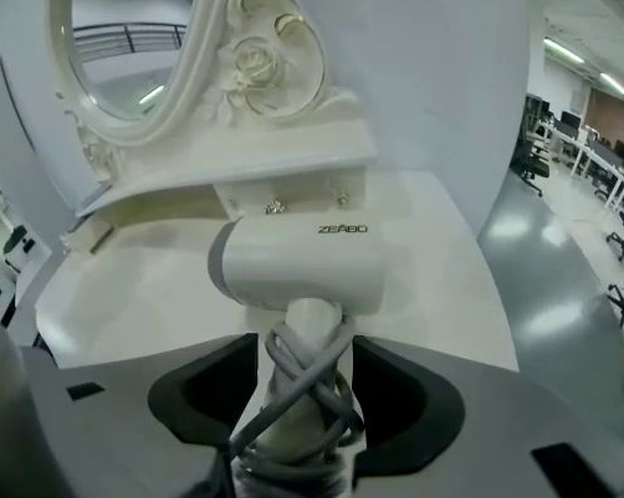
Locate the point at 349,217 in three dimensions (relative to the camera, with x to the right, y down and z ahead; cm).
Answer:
(2.4, -2.0, 11.8)

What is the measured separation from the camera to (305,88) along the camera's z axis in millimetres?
193

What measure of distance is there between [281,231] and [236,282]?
4.6 centimetres

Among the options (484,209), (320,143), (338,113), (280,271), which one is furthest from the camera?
(484,209)

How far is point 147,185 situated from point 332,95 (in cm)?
29.3

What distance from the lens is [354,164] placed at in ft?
0.492

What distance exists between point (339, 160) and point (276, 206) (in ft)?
0.267

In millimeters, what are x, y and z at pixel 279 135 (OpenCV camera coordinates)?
(-43, -148, 220)

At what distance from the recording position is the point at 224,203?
0.224 m

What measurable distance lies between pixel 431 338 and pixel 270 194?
7.58 inches

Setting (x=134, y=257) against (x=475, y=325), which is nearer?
(x=475, y=325)

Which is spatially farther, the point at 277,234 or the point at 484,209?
the point at 484,209

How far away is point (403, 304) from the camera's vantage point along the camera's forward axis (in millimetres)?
142

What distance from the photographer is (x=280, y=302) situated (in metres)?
0.122

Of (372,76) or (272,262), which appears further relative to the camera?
(372,76)

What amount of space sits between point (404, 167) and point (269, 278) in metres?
0.274

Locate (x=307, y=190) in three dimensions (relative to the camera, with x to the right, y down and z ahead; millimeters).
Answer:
(-4, -56, 176)

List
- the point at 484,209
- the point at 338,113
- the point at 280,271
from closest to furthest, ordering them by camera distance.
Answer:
the point at 280,271 → the point at 338,113 → the point at 484,209

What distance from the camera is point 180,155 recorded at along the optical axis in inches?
10.91

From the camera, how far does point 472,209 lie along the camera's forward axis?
0.300m

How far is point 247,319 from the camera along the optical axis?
0.155 metres

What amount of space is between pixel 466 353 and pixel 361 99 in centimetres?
29.5

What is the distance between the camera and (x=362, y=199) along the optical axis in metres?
0.194
